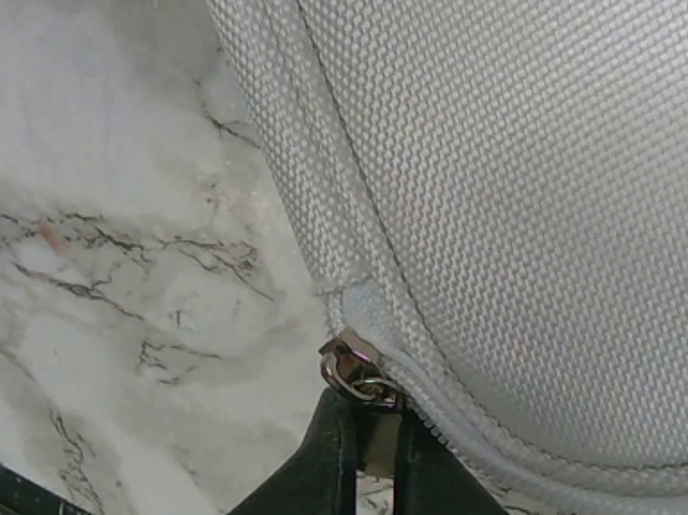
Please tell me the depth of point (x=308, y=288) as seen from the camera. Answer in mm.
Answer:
~212 mm
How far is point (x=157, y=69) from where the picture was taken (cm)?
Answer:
~21.3 cm
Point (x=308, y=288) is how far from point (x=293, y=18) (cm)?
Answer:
~10.8 cm
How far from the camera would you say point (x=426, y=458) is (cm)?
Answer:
~10.3 cm
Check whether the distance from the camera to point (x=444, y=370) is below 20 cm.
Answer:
Yes
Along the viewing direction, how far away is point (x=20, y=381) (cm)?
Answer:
~25.1 cm
